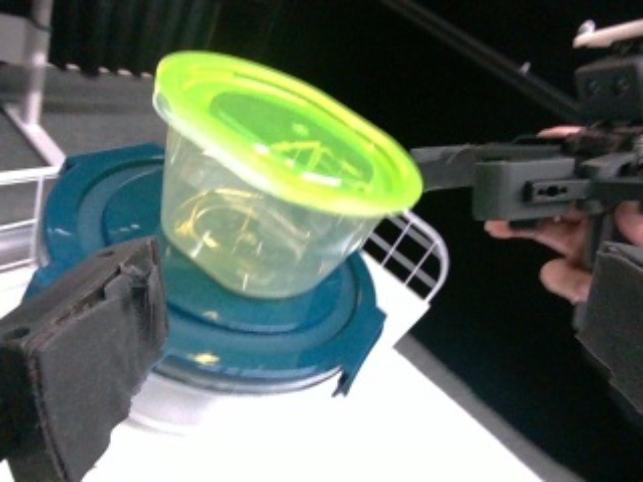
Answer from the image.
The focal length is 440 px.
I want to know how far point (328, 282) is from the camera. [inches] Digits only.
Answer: 8.1
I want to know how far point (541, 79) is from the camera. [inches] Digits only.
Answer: 39.9
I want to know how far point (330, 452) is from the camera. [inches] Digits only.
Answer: 17.5
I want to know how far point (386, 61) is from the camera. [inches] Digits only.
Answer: 47.8
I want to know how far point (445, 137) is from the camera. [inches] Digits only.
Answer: 46.0
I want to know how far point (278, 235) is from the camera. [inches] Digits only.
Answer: 6.0
